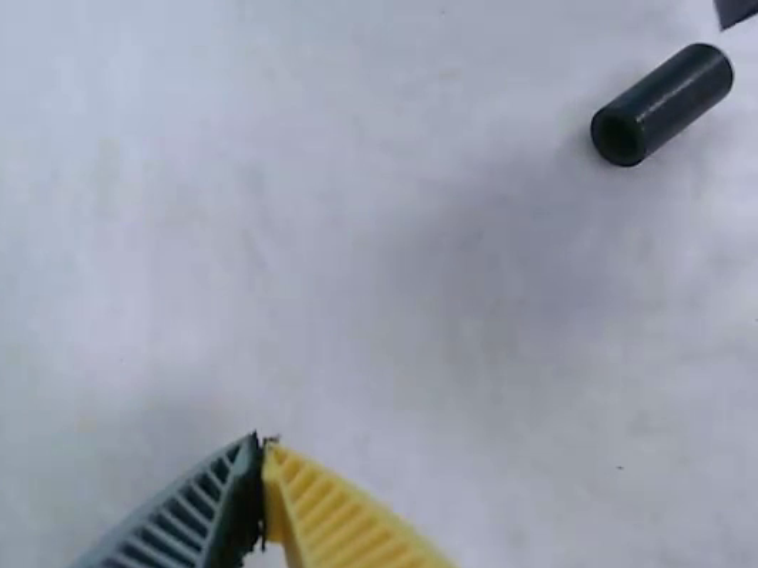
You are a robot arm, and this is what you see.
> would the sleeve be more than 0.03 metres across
nope
